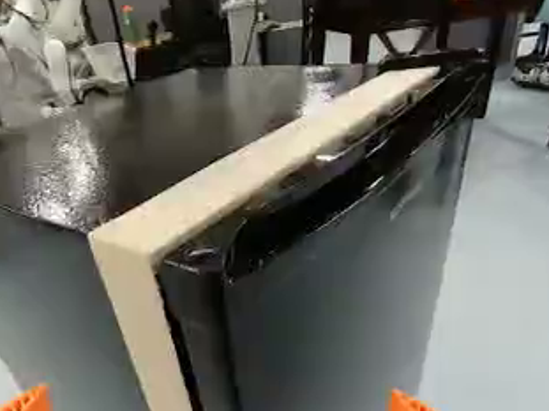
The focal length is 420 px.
- Estimate depth: the cream strip at (173,396). [inches] Leave out the unit.
= 9.6
- Depth reading at the surface at (196,22) (inches)? Leave out the unit.
= 101.1
- Need the farther of the surface at (97,179) and the surface at (311,20) from the camera.
= surface at (311,20)
